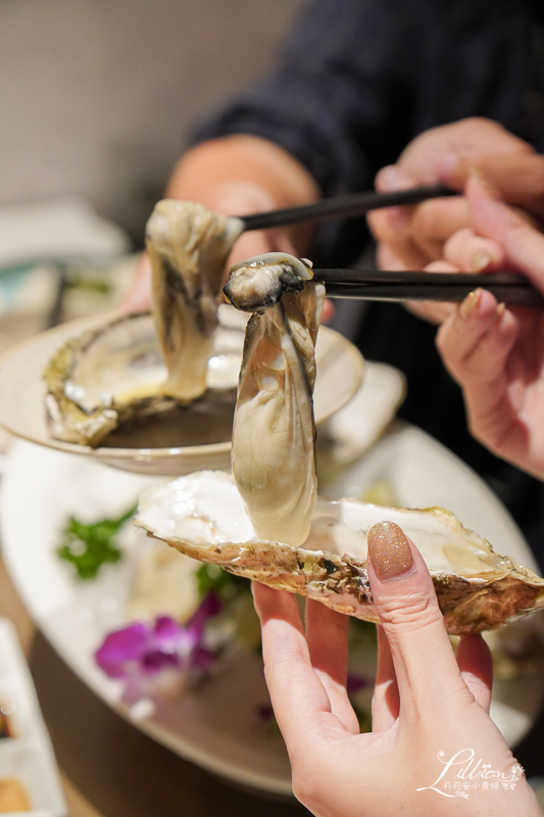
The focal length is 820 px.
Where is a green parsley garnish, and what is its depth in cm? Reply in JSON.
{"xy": [92, 543], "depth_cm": 41.0}
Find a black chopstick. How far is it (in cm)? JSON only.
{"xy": [345, 205], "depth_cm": 35.1}
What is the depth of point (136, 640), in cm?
36.4
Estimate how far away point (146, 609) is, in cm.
39.6
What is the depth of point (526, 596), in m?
0.248
